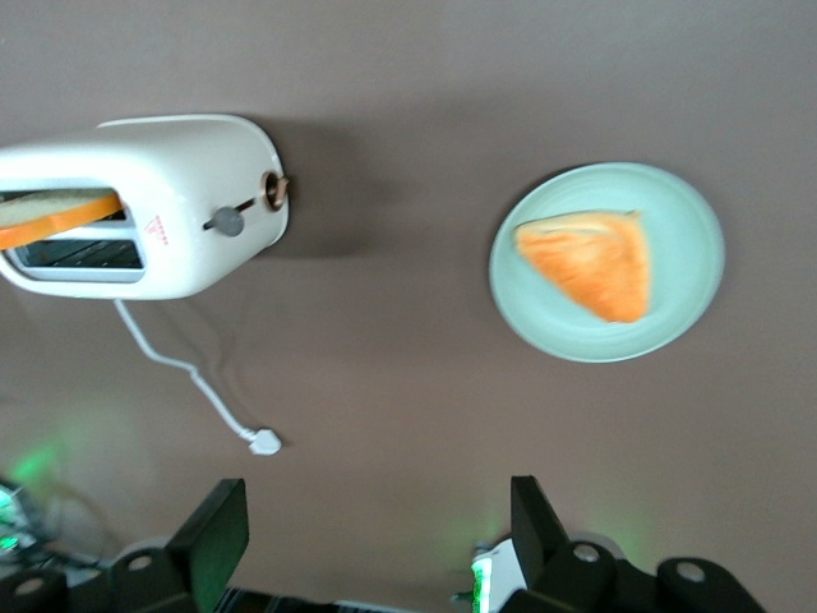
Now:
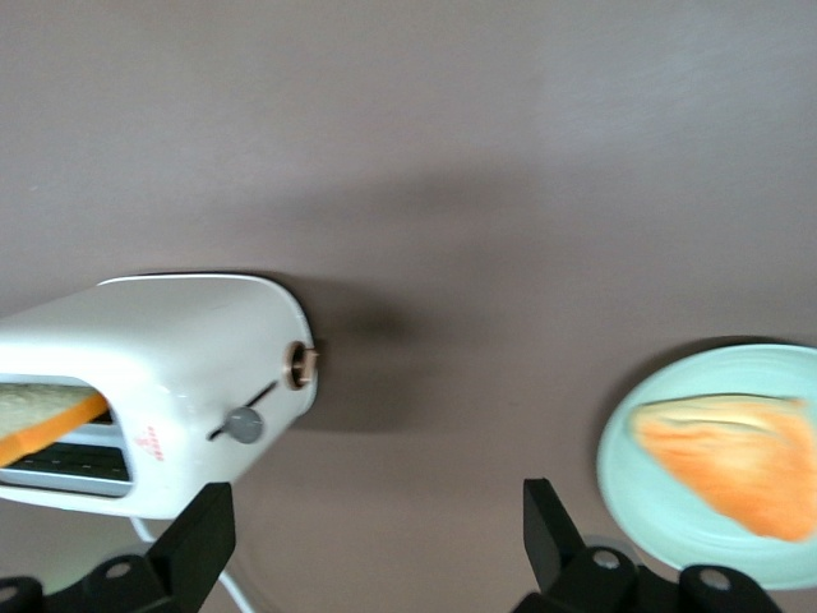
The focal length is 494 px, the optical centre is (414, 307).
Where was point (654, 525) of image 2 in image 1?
[538, 323]
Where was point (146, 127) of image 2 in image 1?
out of view
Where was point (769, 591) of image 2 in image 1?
[622, 373]
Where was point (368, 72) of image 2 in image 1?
out of view
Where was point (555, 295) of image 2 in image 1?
[460, 131]
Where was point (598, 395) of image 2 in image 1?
[495, 217]
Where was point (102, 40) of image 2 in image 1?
out of view
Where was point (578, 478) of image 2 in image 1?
[483, 289]
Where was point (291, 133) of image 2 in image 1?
out of view
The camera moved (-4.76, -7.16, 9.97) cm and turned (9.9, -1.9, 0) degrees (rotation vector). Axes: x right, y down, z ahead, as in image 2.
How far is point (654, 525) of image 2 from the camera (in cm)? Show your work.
Same point in image 1: (538, 323)
Lens distortion: small
With the camera's turn undone = (538, 323) rotated by (-9.9, 1.9, 0) degrees = (558, 410)
Shift in y = 410 − 525 = -115 px
Pixels from centre = 410 − 307 = 103 px
Depth = (focal length × move down − pixels from centre × move ahead) / shift = (494 × (-7.16) − 103 × 9.97) / (-115) = (-3537.04 − 1026.91) / (-115) = -4563.95 / (-115) = 39.7 cm
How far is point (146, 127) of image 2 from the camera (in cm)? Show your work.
Same point in image 1: out of view, so can't triangulate
Depth ≈ 40.9 cm
